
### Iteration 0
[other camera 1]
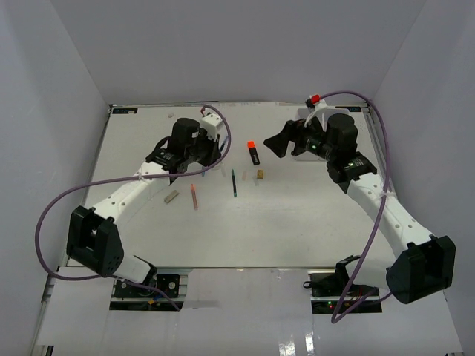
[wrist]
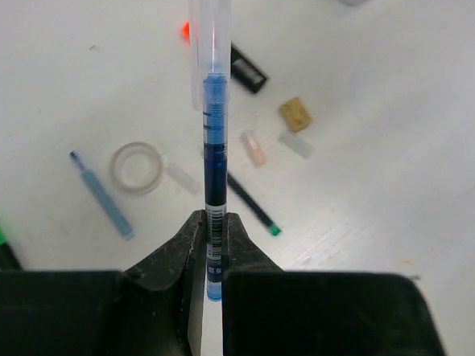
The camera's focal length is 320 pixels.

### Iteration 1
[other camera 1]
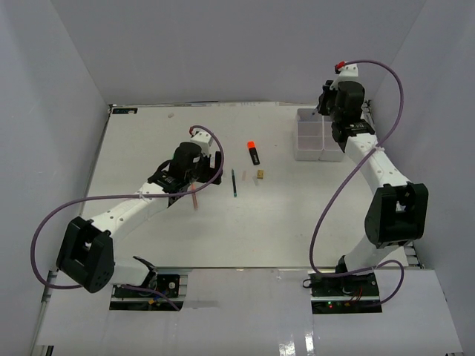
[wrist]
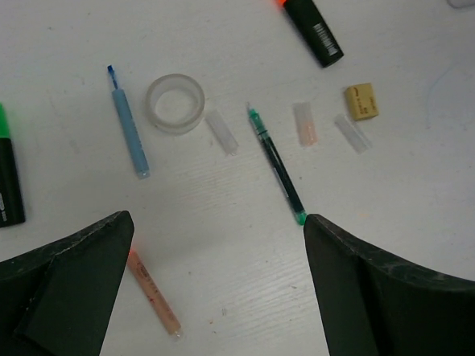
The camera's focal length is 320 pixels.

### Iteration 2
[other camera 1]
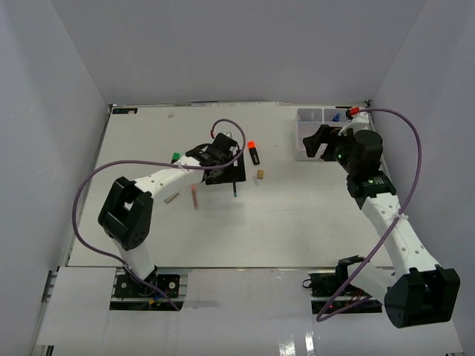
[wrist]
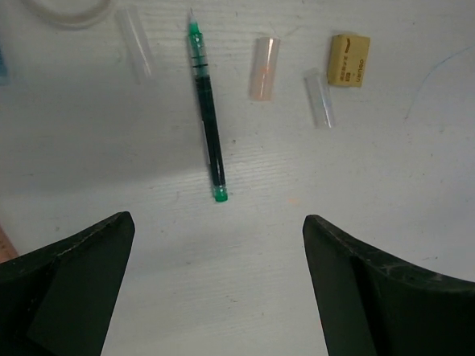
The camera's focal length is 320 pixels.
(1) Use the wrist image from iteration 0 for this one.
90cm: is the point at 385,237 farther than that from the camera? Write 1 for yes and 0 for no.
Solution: 0
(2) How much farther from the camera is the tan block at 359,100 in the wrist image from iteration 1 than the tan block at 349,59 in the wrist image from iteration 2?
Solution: 8.8cm
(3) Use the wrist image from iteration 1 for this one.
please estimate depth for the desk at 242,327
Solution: about 27.4cm
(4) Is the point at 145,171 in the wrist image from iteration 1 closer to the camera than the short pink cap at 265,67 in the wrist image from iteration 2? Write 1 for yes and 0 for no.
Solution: 0
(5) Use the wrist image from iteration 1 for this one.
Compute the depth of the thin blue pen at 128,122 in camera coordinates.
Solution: about 27.5cm
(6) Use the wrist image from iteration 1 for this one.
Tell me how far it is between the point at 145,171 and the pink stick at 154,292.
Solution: about 10.5cm
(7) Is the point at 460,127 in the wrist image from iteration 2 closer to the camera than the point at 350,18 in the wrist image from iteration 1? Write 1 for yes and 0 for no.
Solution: 1
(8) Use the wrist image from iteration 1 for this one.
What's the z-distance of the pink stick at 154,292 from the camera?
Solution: about 26.1cm
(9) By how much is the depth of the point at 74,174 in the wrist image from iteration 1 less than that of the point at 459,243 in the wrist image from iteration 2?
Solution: 4.8cm
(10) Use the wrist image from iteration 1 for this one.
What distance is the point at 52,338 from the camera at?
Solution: about 8.3cm
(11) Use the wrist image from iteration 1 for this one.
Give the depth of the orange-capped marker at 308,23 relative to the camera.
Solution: about 30.3cm
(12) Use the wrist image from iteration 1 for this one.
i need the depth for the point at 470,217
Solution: about 31.3cm
